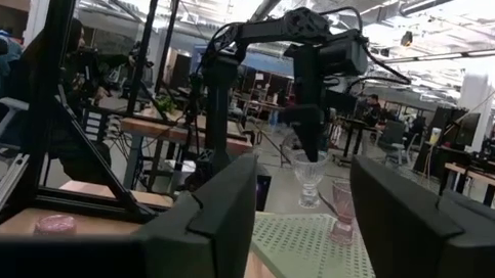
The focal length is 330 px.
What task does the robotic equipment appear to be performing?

The robotic equipment appears to be handling glassware at a perforated, pale green rack or tray.

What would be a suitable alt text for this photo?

A black robotic arm and a gripper work with clear and pinkish glassware in a busy, open workspace.

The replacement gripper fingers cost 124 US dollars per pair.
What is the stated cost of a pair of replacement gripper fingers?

The stated cost is 124 US dollars per pair.

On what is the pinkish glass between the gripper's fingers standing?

On the pale green perforated surface

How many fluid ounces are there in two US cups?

There are 16 US fluid ounces in two US cups.

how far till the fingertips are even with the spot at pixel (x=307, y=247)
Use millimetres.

Around 278mm to go.

